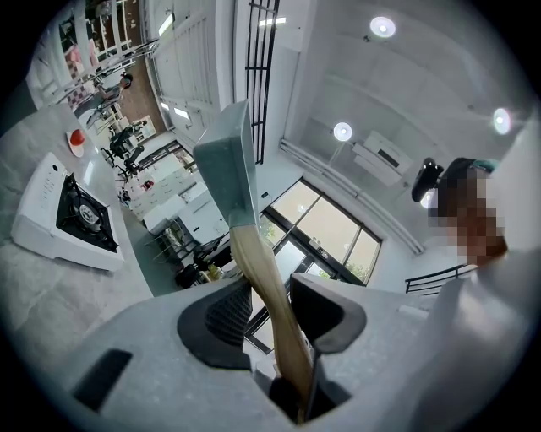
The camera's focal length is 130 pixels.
The spot at (202, 216) closer than the spot at (290, 181)? Answer: Yes.
The spot at (176, 178) closer than the spot at (338, 199)? Answer: Yes.
For this image, determine the depth of the spot at (211, 207). Report lengths in m. Answer: 3.07
How far is the spot at (313, 109) from where the picture was taken? Report lengths in m. Answer: 3.35
